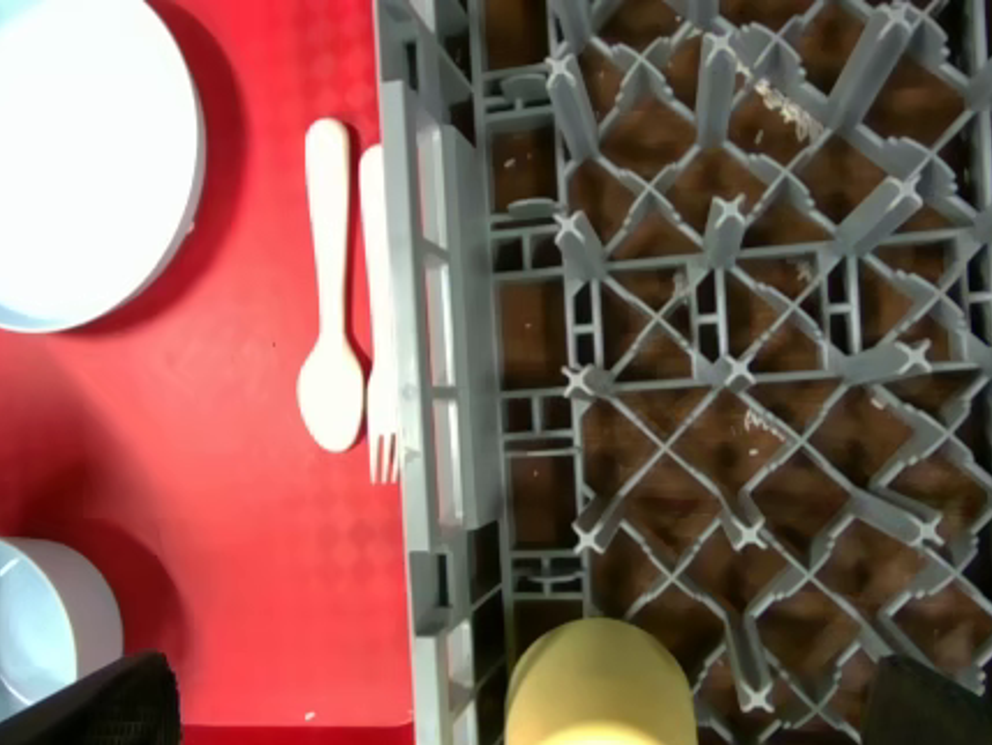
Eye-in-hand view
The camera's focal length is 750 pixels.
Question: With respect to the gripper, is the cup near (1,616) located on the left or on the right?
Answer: Left, judging by the image.

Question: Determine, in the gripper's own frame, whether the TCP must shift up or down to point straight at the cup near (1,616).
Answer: In the gripper frame, the vertical direction toward the cup near (1,616) is down.

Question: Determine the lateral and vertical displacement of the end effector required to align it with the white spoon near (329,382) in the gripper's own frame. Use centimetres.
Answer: It's 9.3 centimetres to the left and 6.4 centimetres down in the gripper's frame.

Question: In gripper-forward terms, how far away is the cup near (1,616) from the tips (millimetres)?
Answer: Approx. 251 millimetres.

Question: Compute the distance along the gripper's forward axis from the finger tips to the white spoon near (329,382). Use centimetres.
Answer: It's 26.1 centimetres.

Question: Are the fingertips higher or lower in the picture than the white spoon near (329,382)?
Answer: In the picture, the fingertips appear lower than the white spoon near (329,382).

